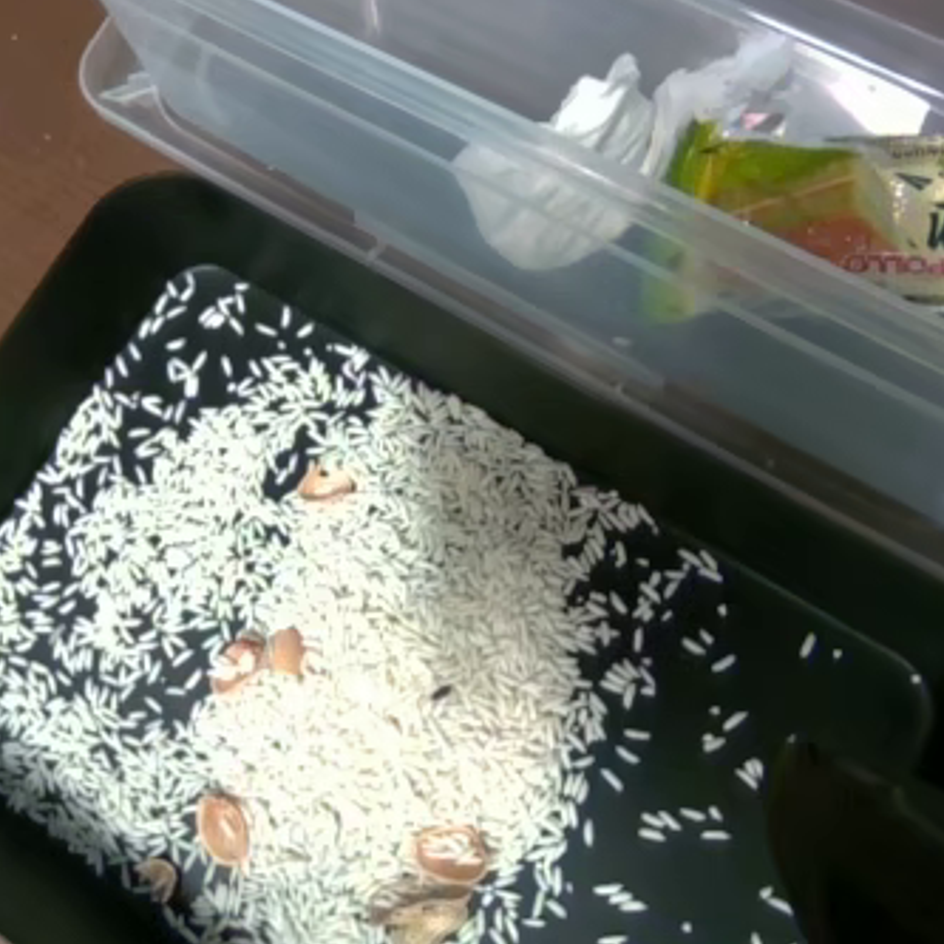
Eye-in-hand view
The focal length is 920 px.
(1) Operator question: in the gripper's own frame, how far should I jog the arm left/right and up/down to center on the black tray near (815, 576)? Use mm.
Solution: Right: 123 mm; down: 58 mm
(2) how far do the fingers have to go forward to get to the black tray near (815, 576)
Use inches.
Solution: 5.1 in
